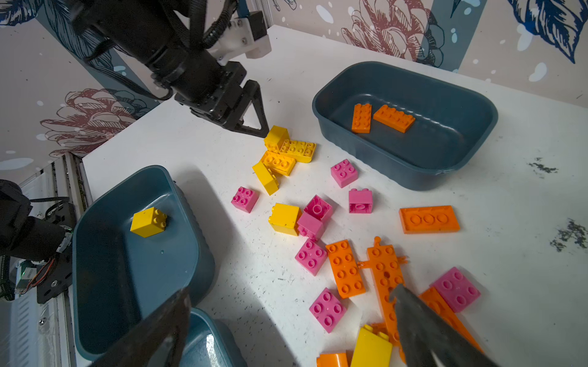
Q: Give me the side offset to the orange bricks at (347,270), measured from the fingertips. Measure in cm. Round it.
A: 7 centimetres to the right
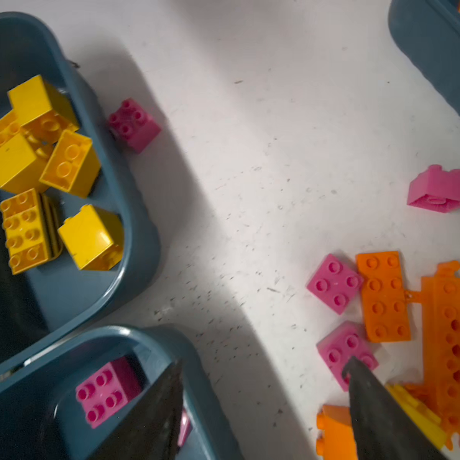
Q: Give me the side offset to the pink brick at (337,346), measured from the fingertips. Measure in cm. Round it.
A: 5 centimetres to the right
